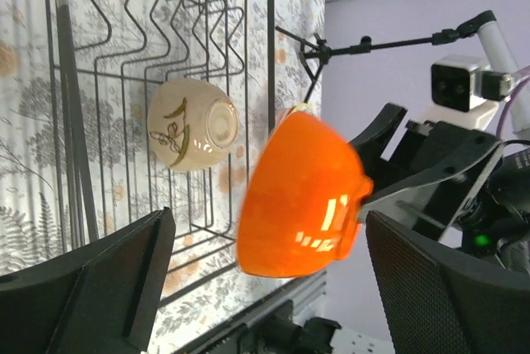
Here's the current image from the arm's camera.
Query: How far should the hand move laterally to line up with the orange bowl at (311, 185)?
Result: About 2.4 centimetres to the right.
Query: Tell me whether the jaws would still fall short of the orange bowl at (311, 185) once pushed 9 centimetres along their axis. Write 1 for yes and 0 for no.
Result: 0
